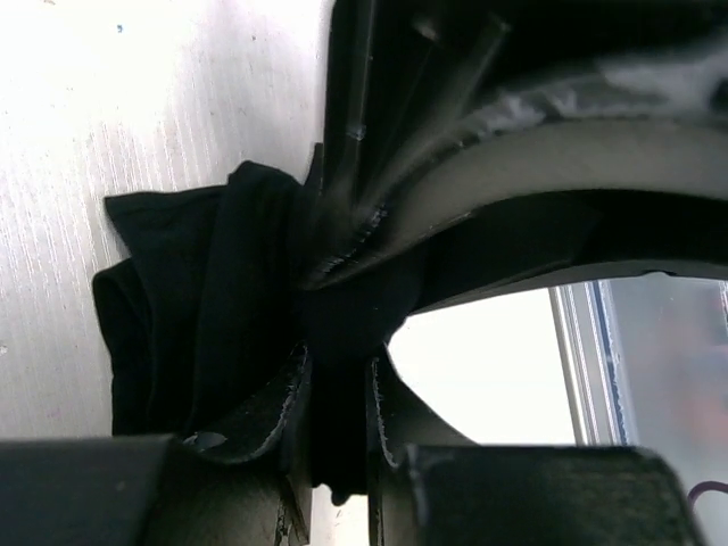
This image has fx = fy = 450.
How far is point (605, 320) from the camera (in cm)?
35.0
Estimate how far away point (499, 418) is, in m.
0.248
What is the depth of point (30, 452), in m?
0.033
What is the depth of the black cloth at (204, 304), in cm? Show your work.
Actual span: about 8.2 cm
Edge pixels: (96, 274), (374, 352)
Apparent span = sqrt((374 - 96)^2 + (352 - 274)^2) = 289 px
Distance = focal length * actual span / apparent span = 450 * 8.2 / 289 = 12.8 cm
